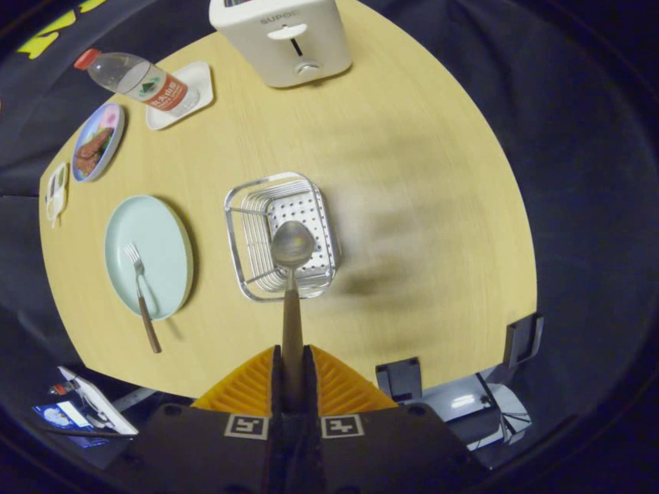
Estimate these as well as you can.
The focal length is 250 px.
- What is the distance between the camera and the pale green plate at (158, 226)?
- 288 mm
- Need depth of the fork at (142, 292) from the camera.
- 299 mm
- How far away from the viewer does the small white tray at (196, 84) sit?
- 270 mm
- Depth-wise, point (294, 354) or point (192, 331): which comes first?
- point (294, 354)
- What distance separates point (384, 235) from the camera?
- 259 mm
- How far is point (457, 118) from me, looking through this camera?
- 240 mm
